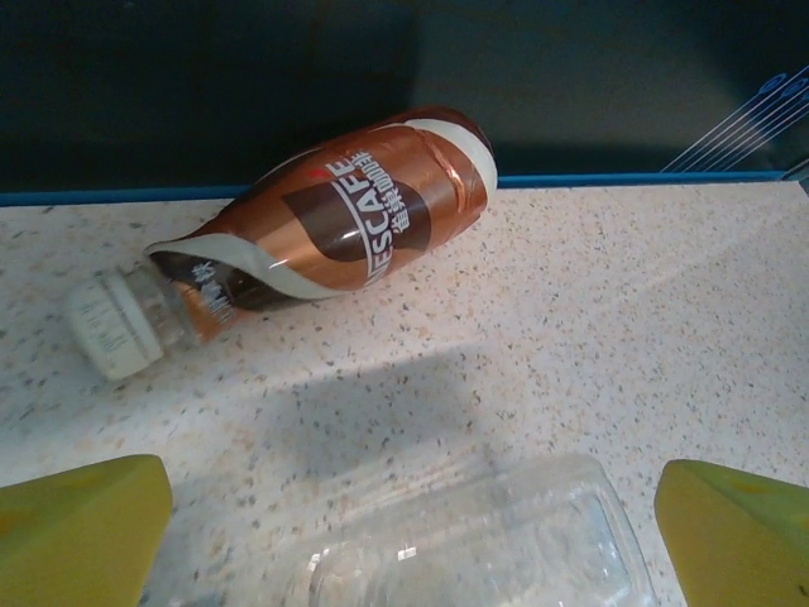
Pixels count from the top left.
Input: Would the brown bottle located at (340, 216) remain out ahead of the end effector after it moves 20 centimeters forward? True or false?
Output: false
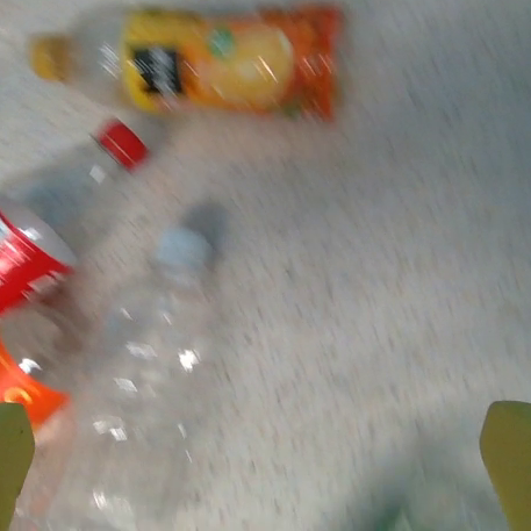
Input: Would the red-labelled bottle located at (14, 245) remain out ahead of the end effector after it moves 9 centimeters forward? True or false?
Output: true
